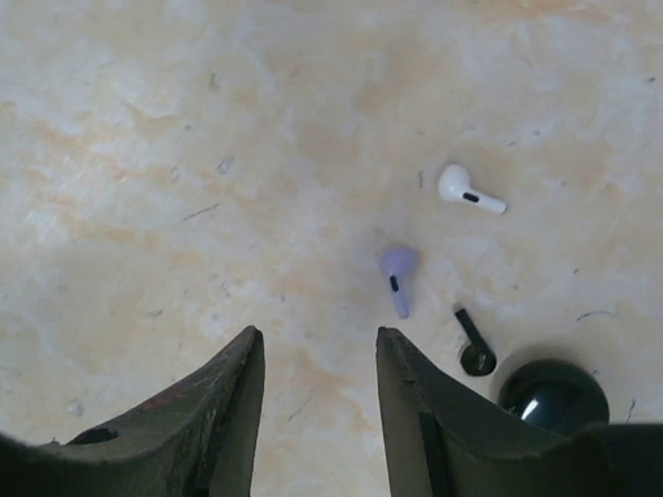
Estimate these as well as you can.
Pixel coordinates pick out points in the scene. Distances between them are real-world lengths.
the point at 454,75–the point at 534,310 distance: 0.115m
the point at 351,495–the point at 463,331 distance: 0.100m
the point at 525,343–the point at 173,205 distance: 0.180m
